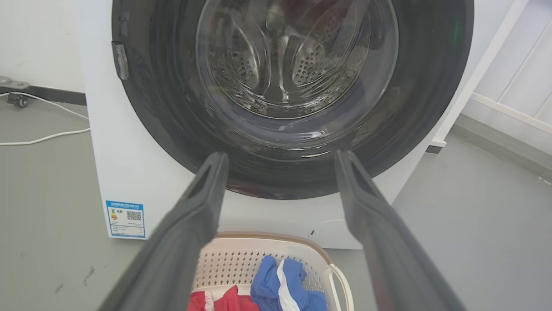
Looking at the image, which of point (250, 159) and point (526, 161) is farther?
point (526, 161)

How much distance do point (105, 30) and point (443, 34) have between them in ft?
1.506

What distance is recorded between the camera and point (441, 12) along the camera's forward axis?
13.18 inches

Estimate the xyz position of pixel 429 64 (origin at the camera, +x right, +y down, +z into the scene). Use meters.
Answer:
(0.227, -0.136, 0.381)

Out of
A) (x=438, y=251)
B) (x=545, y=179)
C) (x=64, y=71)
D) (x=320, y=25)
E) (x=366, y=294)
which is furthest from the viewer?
(x=545, y=179)

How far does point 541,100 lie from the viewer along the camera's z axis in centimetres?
142.8

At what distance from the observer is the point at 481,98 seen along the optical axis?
61.17 inches

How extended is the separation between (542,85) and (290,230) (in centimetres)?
176.8

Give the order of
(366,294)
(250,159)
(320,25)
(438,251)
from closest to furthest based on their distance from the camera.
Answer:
(320,25) → (250,159) → (366,294) → (438,251)

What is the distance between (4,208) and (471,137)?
2.026m

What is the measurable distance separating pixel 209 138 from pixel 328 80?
22.5 cm

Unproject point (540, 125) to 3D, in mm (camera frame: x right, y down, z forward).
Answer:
(1582, -173, 1474)

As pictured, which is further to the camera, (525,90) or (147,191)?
(525,90)

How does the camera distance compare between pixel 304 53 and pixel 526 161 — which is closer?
pixel 304 53

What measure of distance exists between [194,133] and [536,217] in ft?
4.552

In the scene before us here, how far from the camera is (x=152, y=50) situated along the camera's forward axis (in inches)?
14.08

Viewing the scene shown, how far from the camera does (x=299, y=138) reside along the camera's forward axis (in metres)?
0.501

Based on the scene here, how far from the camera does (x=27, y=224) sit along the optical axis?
629 millimetres

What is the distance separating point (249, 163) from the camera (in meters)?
0.479

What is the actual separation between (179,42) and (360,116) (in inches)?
12.23

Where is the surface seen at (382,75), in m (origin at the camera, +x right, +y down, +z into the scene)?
(0.170, -0.129, 0.421)

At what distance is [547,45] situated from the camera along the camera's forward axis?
4.267 ft

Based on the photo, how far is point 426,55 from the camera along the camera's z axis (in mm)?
375
